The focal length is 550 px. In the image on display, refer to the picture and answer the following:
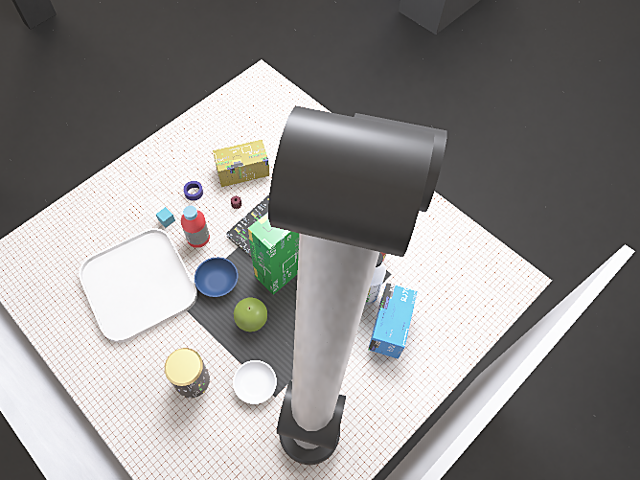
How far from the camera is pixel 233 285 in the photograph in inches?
47.52

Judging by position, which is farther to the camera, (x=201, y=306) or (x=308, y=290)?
(x=201, y=306)

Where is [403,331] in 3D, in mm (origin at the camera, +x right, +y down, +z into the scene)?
(167, 184, 1118)

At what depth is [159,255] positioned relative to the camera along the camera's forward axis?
1.259 metres

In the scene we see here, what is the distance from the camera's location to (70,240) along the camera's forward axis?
1274mm

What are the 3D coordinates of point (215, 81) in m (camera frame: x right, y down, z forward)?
(-0.481, -0.725, 2.494)

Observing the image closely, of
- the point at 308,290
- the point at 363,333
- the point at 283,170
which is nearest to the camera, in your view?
the point at 283,170

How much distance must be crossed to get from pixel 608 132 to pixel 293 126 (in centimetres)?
242.8

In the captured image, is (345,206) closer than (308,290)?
Yes

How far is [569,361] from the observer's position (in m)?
1.936

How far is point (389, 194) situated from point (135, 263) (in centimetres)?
101.0

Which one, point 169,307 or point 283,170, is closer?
point 283,170

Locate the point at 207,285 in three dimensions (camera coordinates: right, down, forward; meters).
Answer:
(-0.254, 0.104, 1.226)

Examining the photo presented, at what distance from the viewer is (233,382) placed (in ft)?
3.644

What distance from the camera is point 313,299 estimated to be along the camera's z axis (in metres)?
0.502

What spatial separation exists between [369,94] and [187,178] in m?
1.342

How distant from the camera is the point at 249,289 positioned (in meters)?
1.231

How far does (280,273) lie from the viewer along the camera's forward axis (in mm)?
1167

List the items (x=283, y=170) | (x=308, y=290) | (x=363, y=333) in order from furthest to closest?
(x=363, y=333), (x=308, y=290), (x=283, y=170)

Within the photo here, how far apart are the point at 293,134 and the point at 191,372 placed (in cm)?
77.0

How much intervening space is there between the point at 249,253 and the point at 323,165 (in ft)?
3.004

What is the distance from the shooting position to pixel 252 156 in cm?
132.7

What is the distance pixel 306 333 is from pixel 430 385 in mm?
653
